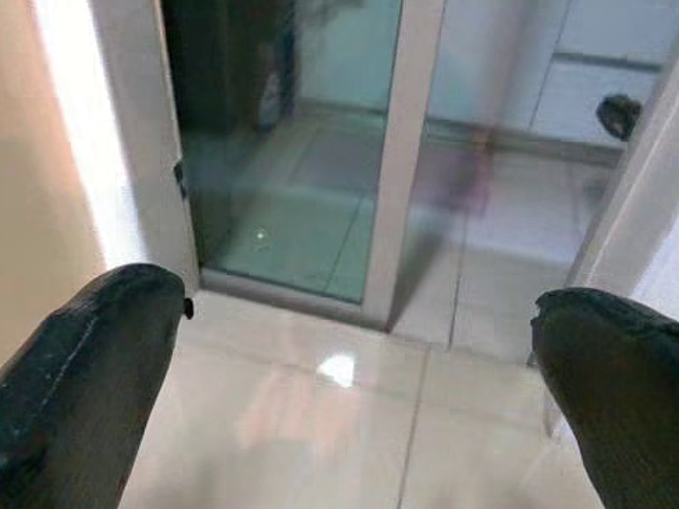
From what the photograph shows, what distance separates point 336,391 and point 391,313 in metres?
0.21

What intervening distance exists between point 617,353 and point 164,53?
0.85m

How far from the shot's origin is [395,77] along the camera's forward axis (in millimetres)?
787

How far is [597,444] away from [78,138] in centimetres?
81.4

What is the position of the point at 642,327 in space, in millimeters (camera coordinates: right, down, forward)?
(42, 10, 79)

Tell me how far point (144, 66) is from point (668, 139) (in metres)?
0.67

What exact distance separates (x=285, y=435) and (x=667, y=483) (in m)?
0.86

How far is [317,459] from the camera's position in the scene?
2.835ft

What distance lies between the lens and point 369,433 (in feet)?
2.94

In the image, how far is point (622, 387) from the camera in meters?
0.08

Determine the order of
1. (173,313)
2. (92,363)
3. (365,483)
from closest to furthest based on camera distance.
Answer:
1. (92,363)
2. (173,313)
3. (365,483)

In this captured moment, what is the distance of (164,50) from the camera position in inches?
32.10

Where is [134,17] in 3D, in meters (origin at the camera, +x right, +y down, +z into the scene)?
(-0.271, -0.313, 0.728)

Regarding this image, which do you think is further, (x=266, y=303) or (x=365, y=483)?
(x=266, y=303)

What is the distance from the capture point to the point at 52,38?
2.204 feet

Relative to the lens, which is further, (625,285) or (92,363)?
(625,285)

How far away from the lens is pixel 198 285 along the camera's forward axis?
43.55 inches

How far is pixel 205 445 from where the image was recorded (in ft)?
2.84

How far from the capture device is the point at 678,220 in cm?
60.1

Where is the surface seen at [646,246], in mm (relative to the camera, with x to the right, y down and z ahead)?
(348, -9, 656)

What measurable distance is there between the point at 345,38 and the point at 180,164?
1.147 ft

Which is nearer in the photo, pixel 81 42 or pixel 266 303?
pixel 81 42

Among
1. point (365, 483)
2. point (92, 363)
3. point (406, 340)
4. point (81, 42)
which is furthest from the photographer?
point (406, 340)
